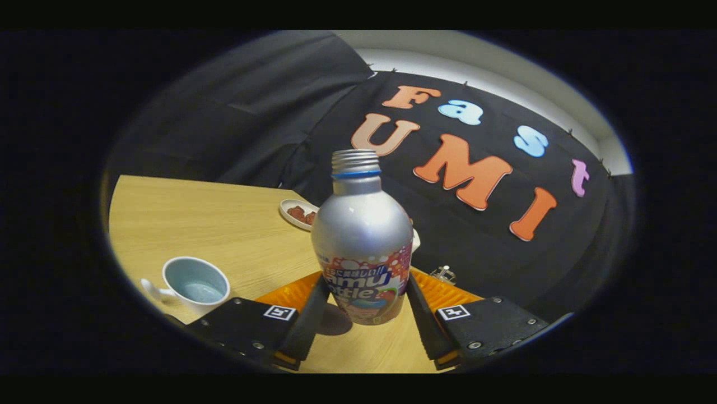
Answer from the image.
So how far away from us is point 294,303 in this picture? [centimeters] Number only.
9
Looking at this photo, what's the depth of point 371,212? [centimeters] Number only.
10
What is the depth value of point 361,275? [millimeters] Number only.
99
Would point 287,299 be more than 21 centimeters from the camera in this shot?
nope
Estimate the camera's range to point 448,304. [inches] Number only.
3
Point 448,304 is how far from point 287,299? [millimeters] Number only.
98
